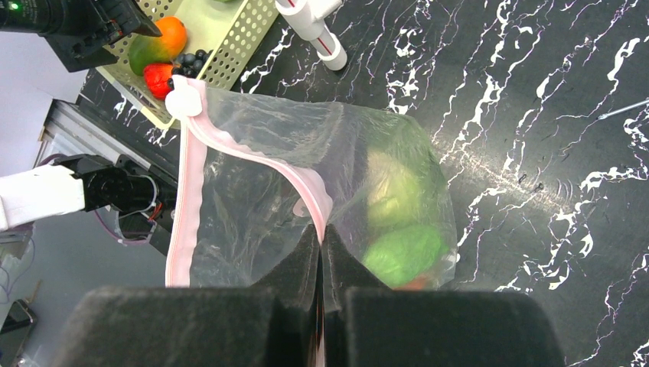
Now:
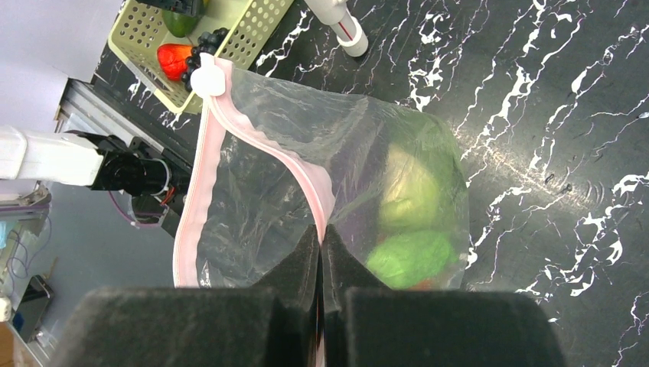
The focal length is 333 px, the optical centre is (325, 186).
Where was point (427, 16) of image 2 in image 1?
[401, 31]
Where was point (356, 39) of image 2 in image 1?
[335, 53]
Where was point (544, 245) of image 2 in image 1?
[521, 242]
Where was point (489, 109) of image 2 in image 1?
[463, 116]
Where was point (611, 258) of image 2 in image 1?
[584, 251]
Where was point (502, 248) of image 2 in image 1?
[483, 247]
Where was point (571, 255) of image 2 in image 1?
[547, 250]
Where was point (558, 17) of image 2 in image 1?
[520, 30]
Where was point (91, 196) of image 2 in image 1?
[76, 216]
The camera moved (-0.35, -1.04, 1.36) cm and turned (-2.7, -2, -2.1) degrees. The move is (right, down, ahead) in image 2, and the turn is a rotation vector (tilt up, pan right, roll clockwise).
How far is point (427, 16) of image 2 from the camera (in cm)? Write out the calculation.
Same point in image 1: (401, 31)
Lens distortion: small
Corrected for the turn = (401, 31) rotated by (2.7, 2, 2.1) degrees = (421, 13)
Disparity in x = 421 - 427 = -6 px, too small to triangulate
Estimated depth ≈ 43.6 cm
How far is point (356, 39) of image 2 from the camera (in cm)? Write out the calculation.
Same point in image 1: (335, 53)
Lens distortion: small
Corrected for the turn = (335, 53) rotated by (2.7, 2, 2.1) degrees = (352, 35)
Disparity in x = 352 - 356 = -4 px, too small to triangulate
Estimated depth ≈ 41.9 cm
